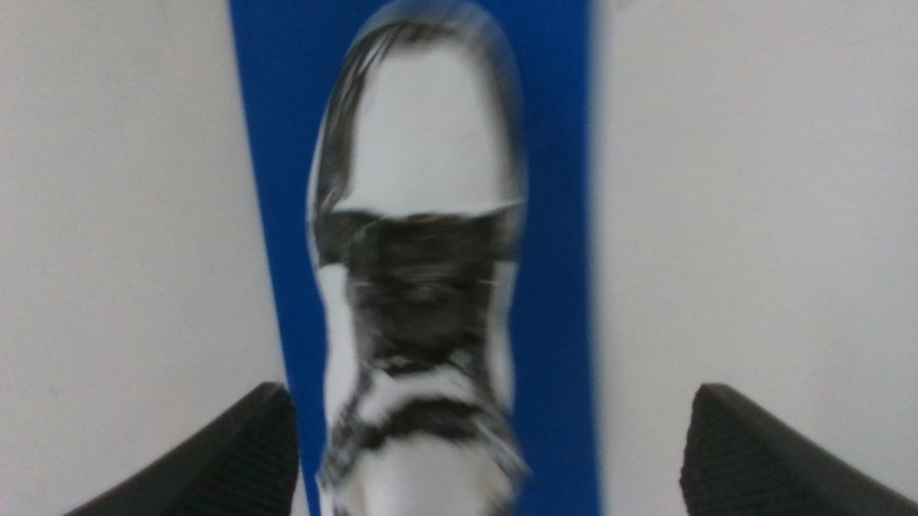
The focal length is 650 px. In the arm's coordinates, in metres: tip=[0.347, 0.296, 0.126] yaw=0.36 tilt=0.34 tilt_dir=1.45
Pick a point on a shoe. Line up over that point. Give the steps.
Shoe: at (416, 258)
Going straight down, the gripper lands at: (456, 372)
Offset right in the image ≈ -0.010 m
Offset up in the image ≈ 0.030 m
Image right, in the arm's axes = (cos(yaw), sin(yaw)) = (cos(0.36), sin(0.36)) = (0.936, 0.352)
Image up, in the arm's axes = (-sin(yaw), cos(yaw)) = (-0.352, 0.936)
Move = offset right × image right + offset up × image up = -0.010 × (0.936, 0.352) + 0.030 × (-0.352, 0.936) = (-0.020, 0.025) m
New position = tip + move = (0.347, 0.296) + (-0.020, 0.025) = (0.327, 0.321) m
Distance to move = √((-0.020)² + 0.025²) = 0.032 m
Lined up already (within 0.02 m)? 0.032 ≥ 0.02, so no
